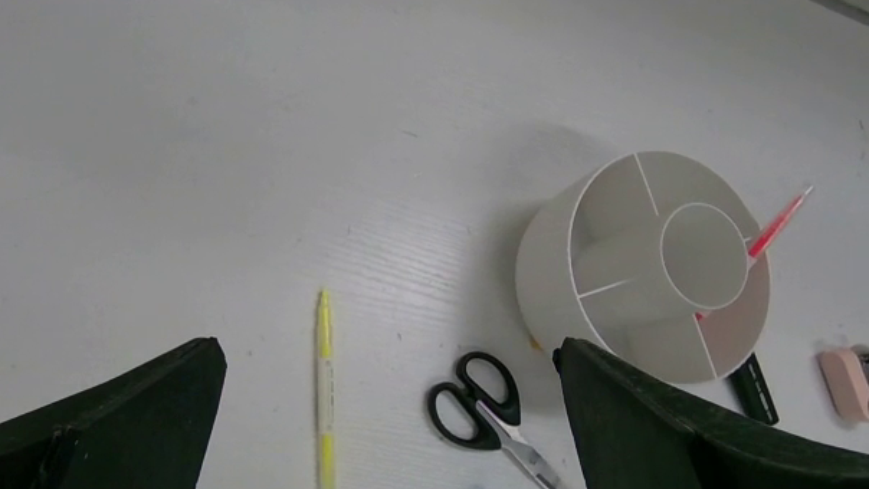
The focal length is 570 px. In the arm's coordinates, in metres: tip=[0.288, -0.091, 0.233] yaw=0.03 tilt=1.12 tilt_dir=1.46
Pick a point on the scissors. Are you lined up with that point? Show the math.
Scissors: at (497, 417)
Going straight down, the gripper lands at: (308, 386)
Offset right in the image ≈ 0.128 m
Offset up in the image ≈ -0.021 m
Image right, in the arm's axes = (cos(yaw), sin(yaw)) = (cos(0.03), sin(0.03)) = (1.000, 0.030)
Image up, in the arm's axes = (-sin(yaw), cos(yaw)) = (-0.030, 1.000)
Move = offset right * image right + offset up * image up = 0.128 * (1.000, 0.030) + (-0.021) * (-0.030, 1.000) = (0.129, -0.017) m
Goal = tip + move = (0.288, -0.091) + (0.129, -0.017) = (0.417, -0.108) m
Distance to move = sqrt(0.129^2 + (-0.017)^2) = 0.130 m
Lined up (within 0.02 m)? 0.130 >= 0.02, so no
